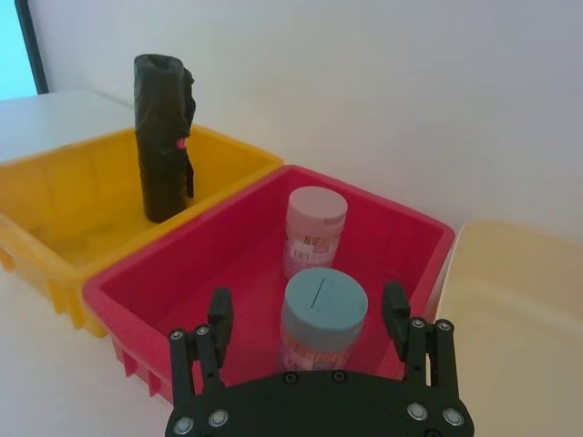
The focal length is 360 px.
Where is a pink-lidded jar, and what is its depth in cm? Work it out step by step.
Position in the image: (316, 208)
Endpoints: (286, 231), (340, 235)
Apparent size = √((340 − 286)² + (235 − 231)²) = 54 px
Physical size ≈ 4.5 cm
Depth = focal length × physical size ÷ apparent size = 360 × 4.5 ÷ 54 = 30.0 cm
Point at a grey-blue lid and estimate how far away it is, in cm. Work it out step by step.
Position in the image: (324, 309)
Endpoints: (285, 295), (362, 323)
Apparent size = √((362 − 285)² + (323 − 295)²) = 82 px
Physical size ≈ 4.6 cm
Depth = focal length × physical size ÷ apparent size = 360 × 4.6 ÷ 82 = 20.2 cm
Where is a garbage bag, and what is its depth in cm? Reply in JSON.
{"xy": [165, 106], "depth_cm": 30.6}
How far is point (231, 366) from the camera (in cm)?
25.8
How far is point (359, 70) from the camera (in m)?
0.397
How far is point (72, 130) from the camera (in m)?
0.533
